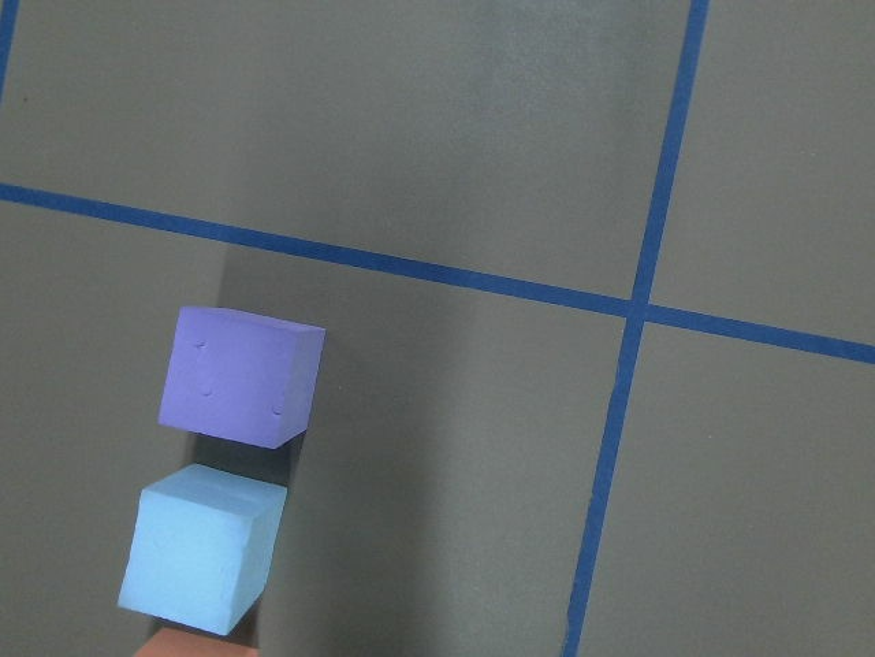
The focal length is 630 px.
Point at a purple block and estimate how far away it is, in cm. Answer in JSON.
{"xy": [241, 372], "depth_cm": 31.2}
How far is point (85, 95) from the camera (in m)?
0.376
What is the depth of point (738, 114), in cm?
35.4
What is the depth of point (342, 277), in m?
0.369
